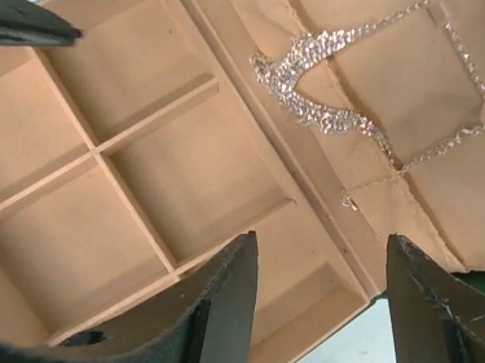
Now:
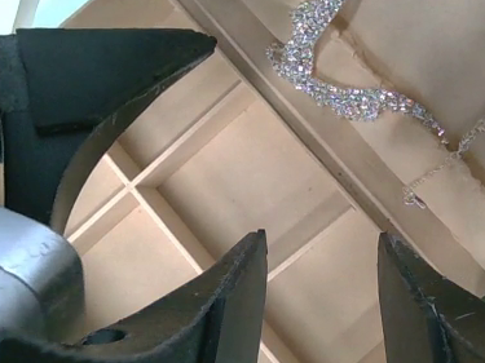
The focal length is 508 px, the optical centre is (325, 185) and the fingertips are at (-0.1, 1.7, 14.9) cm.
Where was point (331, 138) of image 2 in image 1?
[293, 142]
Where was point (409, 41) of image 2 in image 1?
[386, 85]
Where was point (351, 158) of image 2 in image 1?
[306, 161]
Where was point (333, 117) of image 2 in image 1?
[298, 125]
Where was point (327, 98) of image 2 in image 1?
[303, 110]
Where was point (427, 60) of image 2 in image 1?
[397, 101]
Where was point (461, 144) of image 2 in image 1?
[406, 166]
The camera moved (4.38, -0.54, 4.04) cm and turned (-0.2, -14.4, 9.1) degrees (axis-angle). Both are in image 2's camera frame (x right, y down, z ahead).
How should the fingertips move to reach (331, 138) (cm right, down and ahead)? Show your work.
In image 1: (293, 142)
Lens distortion: small
With the camera's turn undone = (293, 142) rotated by (0.2, 14.4, -9.1) degrees = (415, 135)
Parallax in x = 415 - 331 = 84 px
Pixels from centre = 415 - 325 = 90 px
Depth = (focal length · move right - pixels from centre · move ahead) / parallax = (508 · 4.38 - 90 · 4.04) / 84 = (2225.04 - 363.6) / 84 = 1861.44 / 84 = 22.2 cm
Right of the camera = (x - centre x) · depth / focal length = (331 - 325) · 22.2 / 508 = 0.3 cm
Down from the camera = (y - centre y) · depth / focal length = (138 - 185) · 22.2 / 508 = -2.1 cm
Offset = (right, down, depth) - fingertips = (0.3, -2.1, 22.2) - (-0.1, 1.7, 14.9) = (0.4, -3.8, 7.3) cm
Is that point where the fingertips would close? no
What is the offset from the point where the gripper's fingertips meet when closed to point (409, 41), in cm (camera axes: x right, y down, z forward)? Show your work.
In image 1: (386, 85)
Lens distortion: small
With the camera's turn undone = (386, 85) rotated by (0.2, 14.4, -9.1) degrees = (504, 58)
Parallax in x = 504 - 409 = 95 px
Pixels from centre = 504 - 325 = 179 px
Depth = (focal length · move right - pixels from centre · move ahead) / parallax = (508 · 4.38 - 179 · 4.04) / 95 = (2225.04 - 723.16) / 95 = 1501.88 / 95 = 15.8 cm
Right of the camera = (x - centre x) · depth / focal length = (409 - 325) · 15.8 / 508 = 2.6 cm
Down from the camera = (y - centre y) · depth / focal length = (41 - 185) · 15.8 / 508 = -4.5 cm
Offset = (right, down, depth) - fingertips = (2.6, -4.5, 15.8) - (-0.1, 1.7, 14.9) = (2.7, -6.2, 0.9) cm
Is that point where the fingertips would close? no
